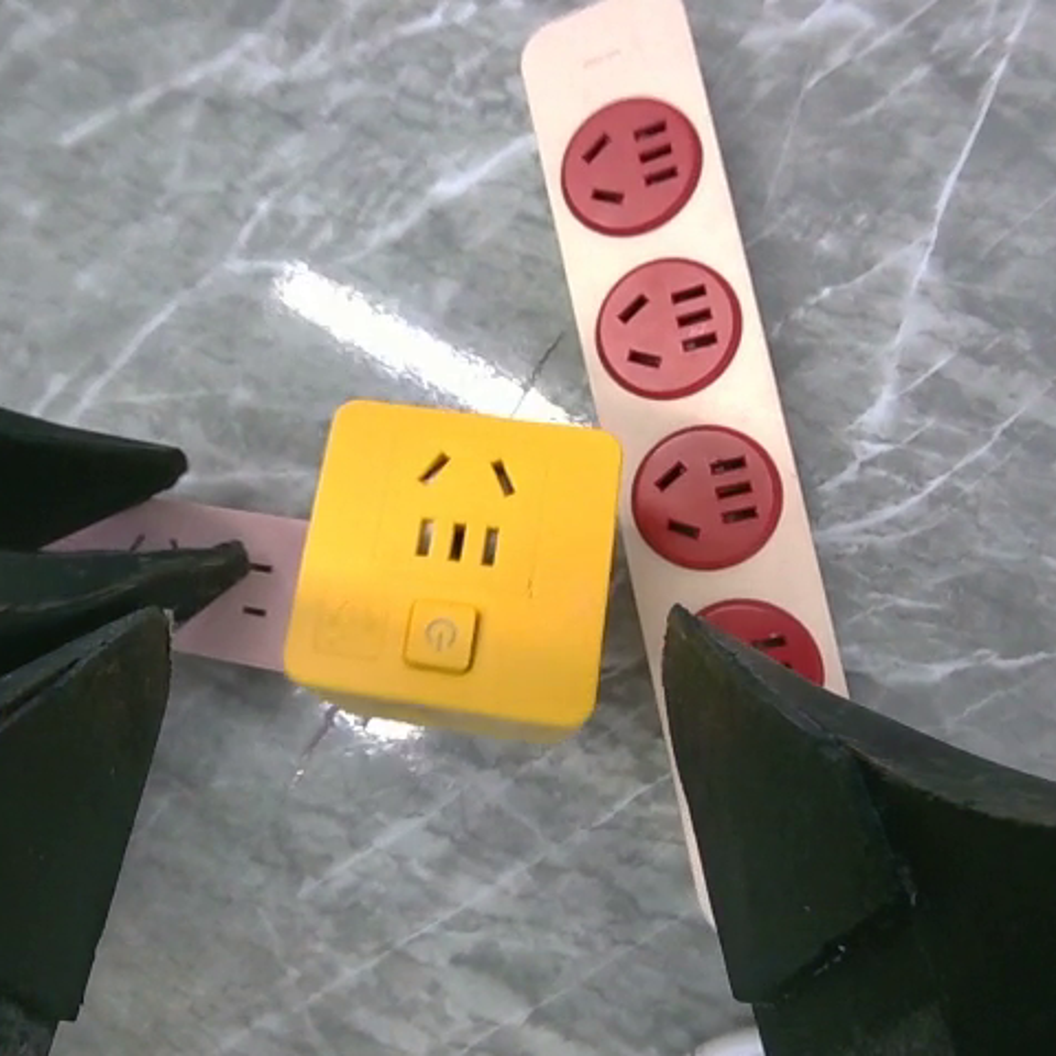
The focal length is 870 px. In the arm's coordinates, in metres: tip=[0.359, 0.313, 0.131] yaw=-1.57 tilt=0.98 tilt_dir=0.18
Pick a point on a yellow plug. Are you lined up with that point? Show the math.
Yellow plug: at (458, 568)
Going straight down, the gripper lands at: (430, 627)
Error right in the picture ≈ 0.004 m
Error up in the picture ≈ 0.011 m
Picture right, in the arm's axes = (cos(yaw), sin(yaw)) = (cos(-1.57), sin(-1.57)) = (0.001, -1.000)
Picture up, in the arm's axes = (-sin(yaw), cos(yaw)) = (1.000, 0.001)
Move = error right × picture right + error up × picture up = 0.004 × (0.001, -1.000) + 0.011 × (1.000, 0.001) = (0.011, -0.004) m
New position = tip + move = (0.359, 0.313) + (0.011, -0.004) = (0.370, 0.309) m
Distance to move = √(0.011² + (-0.004)²) = 0.012 m
Lined up (within 0.02 m)? 0.012 < 0.02, so yes
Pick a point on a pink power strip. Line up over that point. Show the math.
Pink power strip: at (238, 619)
Going straight down, the gripper lands at: (430, 627)
Error right in the picture ≈ -0.080 m
Error up in the picture ≈ -0.002 m
Picture right, in the arm's axes = (cos(yaw), sin(yaw)) = (cos(-1.57), sin(-1.57)) = (0.001, -1.000)
Picture up, in the arm's axes = (-sin(yaw), cos(yaw)) = (1.000, 0.001)
Move = error right × picture right + error up × picture up = -0.080 × (0.001, -1.000) + (-0.002) × (1.000, 0.001) = (-0.002, 0.080) m
New position = tip + move = (0.359, 0.313) + (-0.002, 0.080) = (0.357, 0.393) m
Distance to move = √((-0.002)² + 0.080²) = 0.080 m
Lined up to begin with (within 0.02 m)? 0.080 ≥ 0.02, so no
